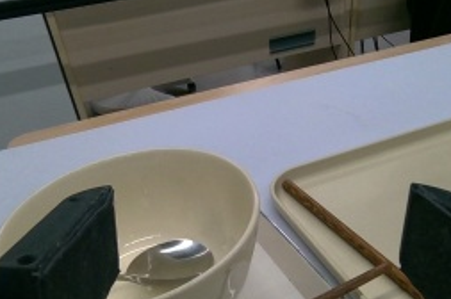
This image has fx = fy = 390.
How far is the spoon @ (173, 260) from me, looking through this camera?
Roughly 20.4 cm.
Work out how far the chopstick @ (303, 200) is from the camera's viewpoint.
Roughly 27.2 cm.
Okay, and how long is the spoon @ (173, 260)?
Roughly 4.4 cm.
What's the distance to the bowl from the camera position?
Roughly 23.0 cm.
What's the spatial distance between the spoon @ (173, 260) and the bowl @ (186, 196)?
Roughly 4.2 cm.
